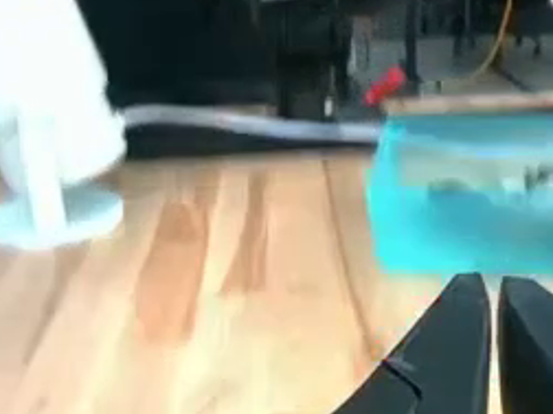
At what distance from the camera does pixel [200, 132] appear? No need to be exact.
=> About 76 cm
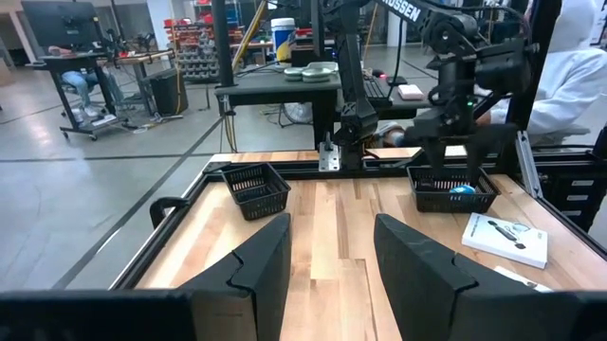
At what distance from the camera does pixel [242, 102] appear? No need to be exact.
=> About 95 cm
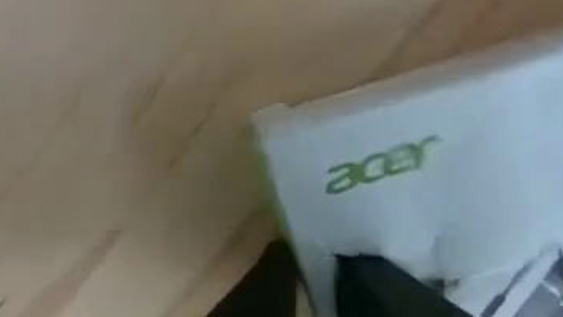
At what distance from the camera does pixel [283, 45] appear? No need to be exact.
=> About 9 cm
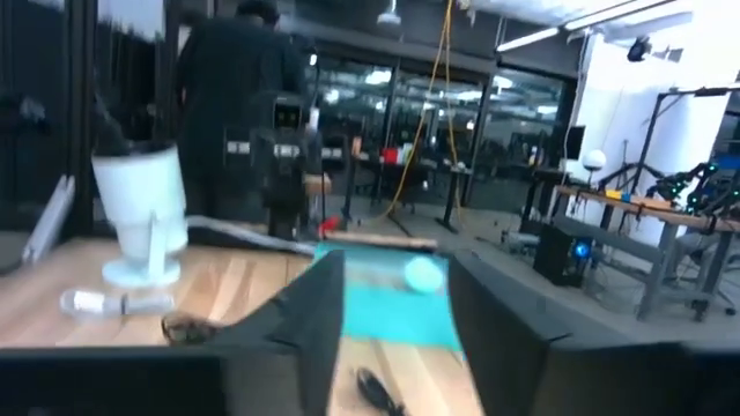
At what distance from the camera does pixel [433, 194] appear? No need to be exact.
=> About 509 cm
